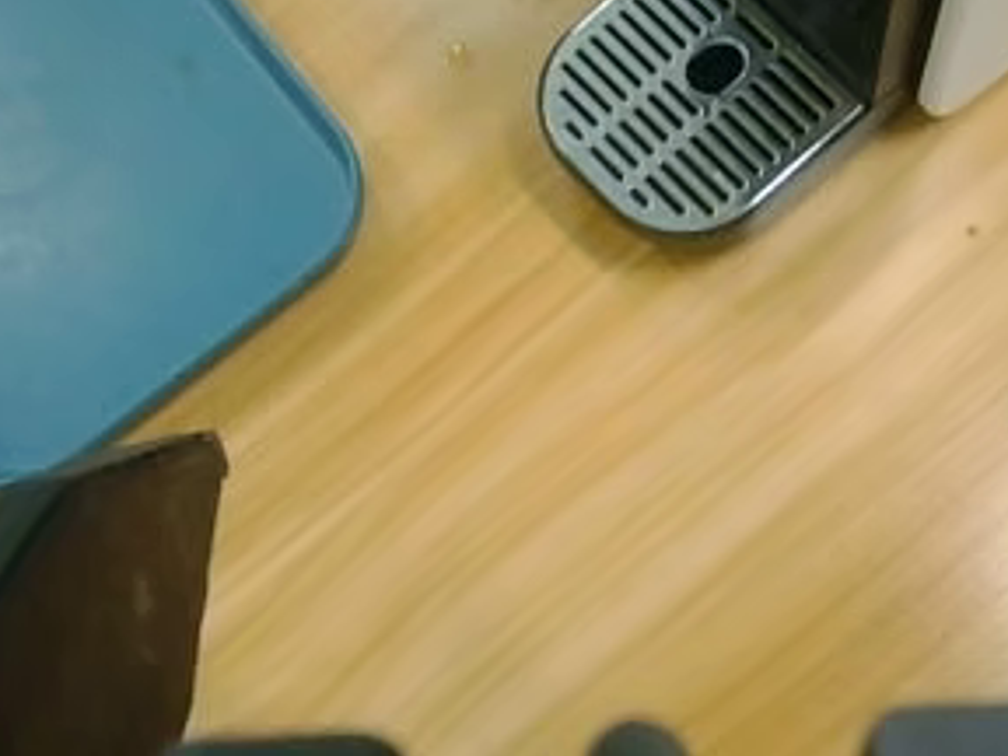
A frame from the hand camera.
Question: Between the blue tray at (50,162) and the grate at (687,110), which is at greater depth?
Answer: The blue tray.

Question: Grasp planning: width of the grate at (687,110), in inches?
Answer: 3.1 in.

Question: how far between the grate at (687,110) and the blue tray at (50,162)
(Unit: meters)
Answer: 0.223 m.

